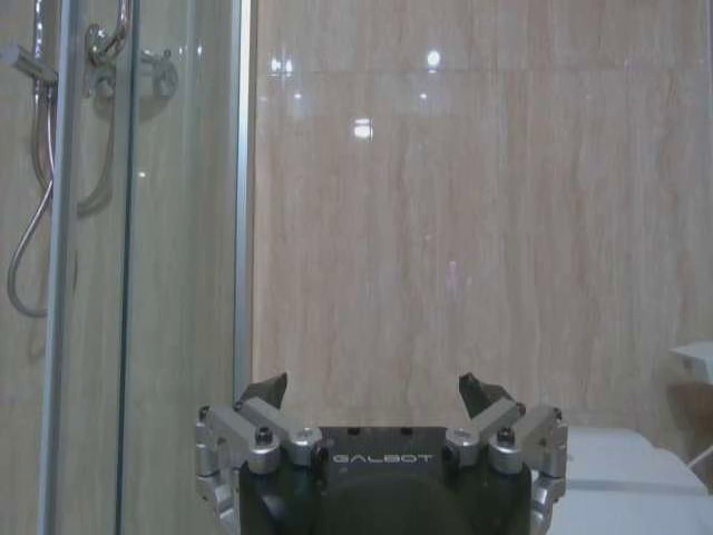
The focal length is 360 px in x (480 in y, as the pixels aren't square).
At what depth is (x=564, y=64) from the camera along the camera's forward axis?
2.661ft

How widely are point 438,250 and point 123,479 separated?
0.635m

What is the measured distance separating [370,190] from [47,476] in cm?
64.2

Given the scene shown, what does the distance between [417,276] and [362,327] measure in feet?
0.485

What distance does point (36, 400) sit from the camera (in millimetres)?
791

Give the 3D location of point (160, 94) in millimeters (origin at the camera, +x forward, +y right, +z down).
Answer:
(555, -315, -213)

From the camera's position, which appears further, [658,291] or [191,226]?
[658,291]

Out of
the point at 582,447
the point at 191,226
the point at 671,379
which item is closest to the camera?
the point at 582,447

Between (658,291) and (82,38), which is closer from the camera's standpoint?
(82,38)

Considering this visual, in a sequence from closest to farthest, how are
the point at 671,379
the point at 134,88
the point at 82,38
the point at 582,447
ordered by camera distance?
the point at 82,38, the point at 134,88, the point at 582,447, the point at 671,379

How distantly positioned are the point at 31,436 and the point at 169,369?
0.500 metres

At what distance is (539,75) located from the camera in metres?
0.812

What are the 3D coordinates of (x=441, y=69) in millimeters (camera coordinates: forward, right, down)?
(829, 184, -359)

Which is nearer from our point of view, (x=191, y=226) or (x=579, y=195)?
(x=191, y=226)

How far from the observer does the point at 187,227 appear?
2.082 ft

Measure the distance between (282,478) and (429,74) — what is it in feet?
2.740

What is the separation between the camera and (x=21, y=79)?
0.825 metres

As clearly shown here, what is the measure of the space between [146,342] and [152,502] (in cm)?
17.8

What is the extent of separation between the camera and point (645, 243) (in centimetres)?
78.3

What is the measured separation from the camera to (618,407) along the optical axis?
30.14 inches

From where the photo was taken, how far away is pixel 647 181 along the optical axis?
0.789 m

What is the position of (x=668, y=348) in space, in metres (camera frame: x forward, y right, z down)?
(0.768, 0.661, 0.116)

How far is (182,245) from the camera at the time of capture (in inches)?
24.25
